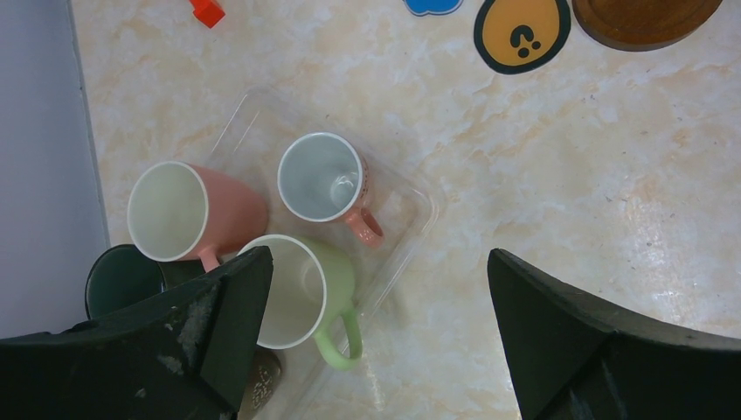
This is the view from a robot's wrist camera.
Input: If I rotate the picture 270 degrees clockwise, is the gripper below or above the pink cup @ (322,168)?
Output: above
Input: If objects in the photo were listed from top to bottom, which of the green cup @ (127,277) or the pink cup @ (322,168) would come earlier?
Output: the pink cup
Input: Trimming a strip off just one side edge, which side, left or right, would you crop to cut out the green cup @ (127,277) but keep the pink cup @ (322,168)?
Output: left
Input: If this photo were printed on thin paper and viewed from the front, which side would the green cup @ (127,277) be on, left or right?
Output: left
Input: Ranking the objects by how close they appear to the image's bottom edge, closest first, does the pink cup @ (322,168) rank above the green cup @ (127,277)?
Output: no
